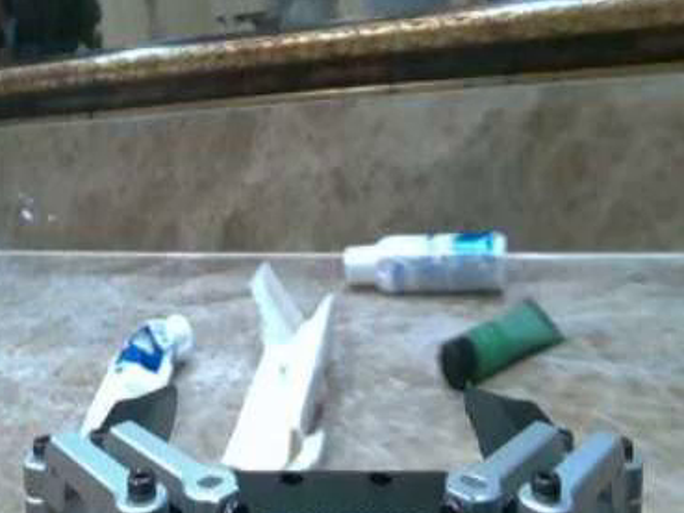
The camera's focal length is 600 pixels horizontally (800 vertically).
Quick one: point (67, 71) or point (497, 286), which is farther out from the camera? Answer in JSON.
Answer:
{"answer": "point (67, 71)"}
Give me the direct distance from point (197, 297) to point (545, 158). (Unit: inches) Answer in JSON.
Answer:
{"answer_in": 14}
Kindly provide the distance between point (253, 62) and point (67, 71). (Unit: inches) Answer in JSON.
Answer:
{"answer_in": 9}
Could you estimate how far point (253, 62) is from the camera? (Unit: inches) Answer in JSON.
Answer:
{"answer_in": 23}
What's the camera's distance to point (152, 154)? (Unit: inches) Answer in JSON.
Answer:
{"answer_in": 26}
